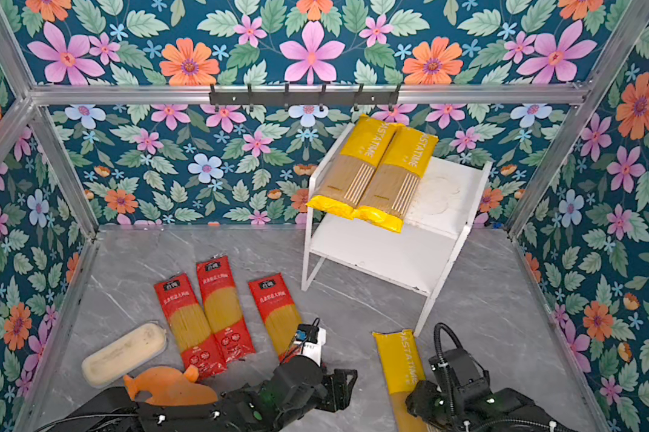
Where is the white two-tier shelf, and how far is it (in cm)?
(436, 229), 77.5 cm
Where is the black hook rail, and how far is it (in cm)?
(286, 98), 92.7 cm
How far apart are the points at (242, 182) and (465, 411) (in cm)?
76.5
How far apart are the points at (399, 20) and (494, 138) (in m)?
0.383
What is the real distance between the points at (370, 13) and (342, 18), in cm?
5.3
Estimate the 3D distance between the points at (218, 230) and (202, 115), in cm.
33.3
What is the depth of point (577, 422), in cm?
89.4
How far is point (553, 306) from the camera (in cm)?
111.2
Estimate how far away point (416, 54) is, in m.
0.903
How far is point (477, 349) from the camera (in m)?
0.992
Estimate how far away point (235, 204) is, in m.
1.210
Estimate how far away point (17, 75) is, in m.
0.906
